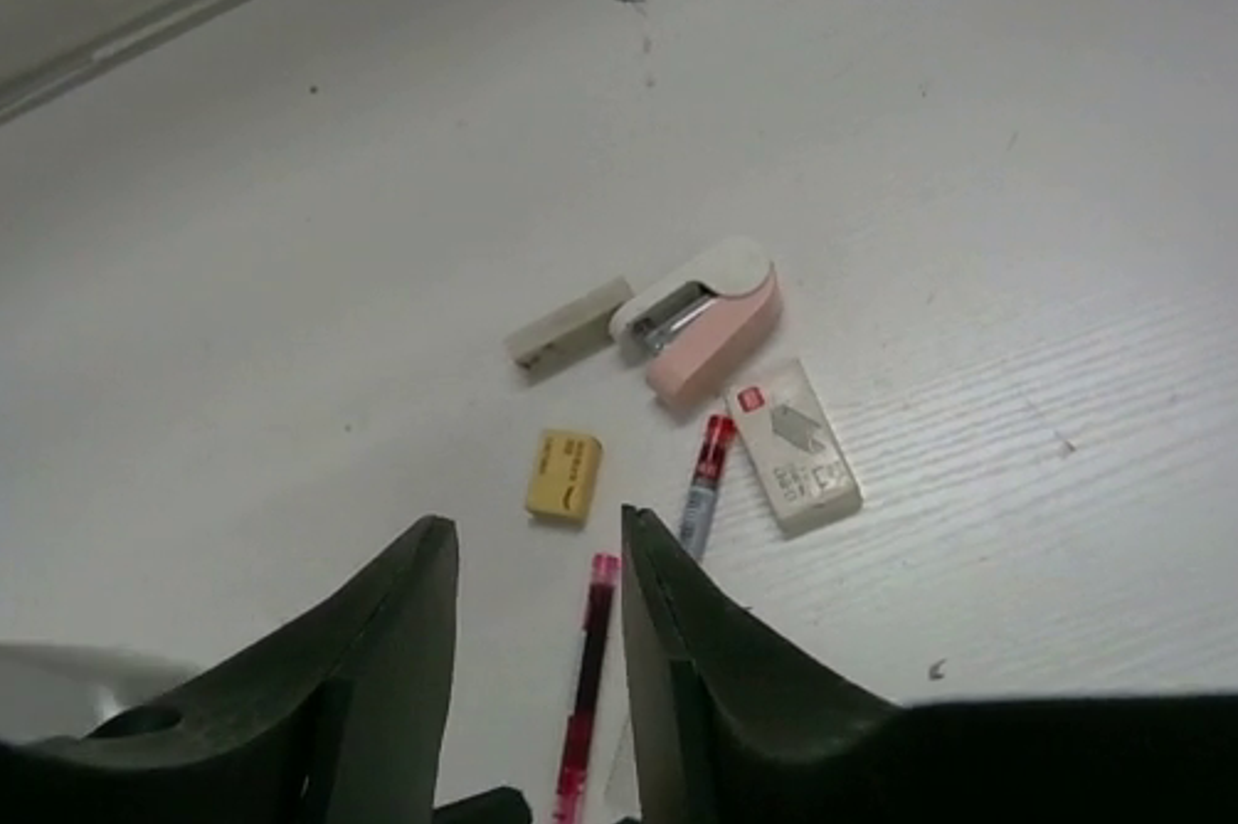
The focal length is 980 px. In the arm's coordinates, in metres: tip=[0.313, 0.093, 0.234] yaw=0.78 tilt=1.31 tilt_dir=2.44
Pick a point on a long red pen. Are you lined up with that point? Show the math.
Long red pen: pixel (585, 733)
Going straight down, the gripper lands at: (765, 699)
Offset right in the picture ≈ -0.063 m
Offset up in the picture ≈ -0.010 m
Picture right, in the arm's axes = (cos(yaw), sin(yaw)) = (cos(0.78), sin(0.78)) = (0.711, 0.703)
Picture up, in the arm's axes = (-sin(yaw), cos(yaw)) = (-0.703, 0.711)
Move = offset right · picture right + offset up · picture up = -0.063 · (0.711, 0.703) + (-0.010) · (-0.703, 0.711) = (-0.038, -0.051) m
Target = tip + move = (0.313, 0.093) + (-0.038, -0.051) = (0.275, 0.042) m
Length of the move = √((-0.038)² + (-0.051)²) = 0.064 m
Lined up (within 0.02 m)? 0.064 ≥ 0.02, so no
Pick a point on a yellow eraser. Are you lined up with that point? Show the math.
Yellow eraser: pixel (570, 455)
Going straight down, the gripper lands at: (765, 699)
Offset right in the picture ≈ -0.063 m
Offset up in the picture ≈ 0.092 m
Picture right, in the arm's axes = (cos(yaw), sin(yaw)) = (cos(0.78), sin(0.78)) = (0.711, 0.703)
Picture up, in the arm's axes = (-sin(yaw), cos(yaw)) = (-0.703, 0.711)
Move = offset right · picture right + offset up · picture up = -0.063 · (0.711, 0.703) + 0.092 · (-0.703, 0.711) = (-0.109, 0.021) m
Target = tip + move = (0.313, 0.093) + (-0.109, 0.021) = (0.204, 0.114) m
Length of the move = √((-0.109)² + 0.021²) = 0.111 m
Lined up (within 0.02 m)? 0.111 ≥ 0.02, so no
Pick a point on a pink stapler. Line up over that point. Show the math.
Pink stapler: pixel (696, 324)
Going straight down, the gripper lands at: (765, 699)
Offset right in the picture ≈ -0.008 m
Offset up in the picture ≈ 0.131 m
Picture right, in the arm's axes = (cos(yaw), sin(yaw)) = (cos(0.78), sin(0.78)) = (0.711, 0.703)
Picture up, in the arm's axes = (-sin(yaw), cos(yaw)) = (-0.703, 0.711)
Move = offset right · picture right + offset up · picture up = -0.008 · (0.711, 0.703) + 0.131 · (-0.703, 0.711) = (-0.098, 0.088) m
Target = tip + move = (0.313, 0.093) + (-0.098, 0.088) = (0.215, 0.181) m
Length of the move = √((-0.098)² + 0.088²) = 0.132 m
Already lined up (within 0.02 m)? 0.132 ≥ 0.02, so no
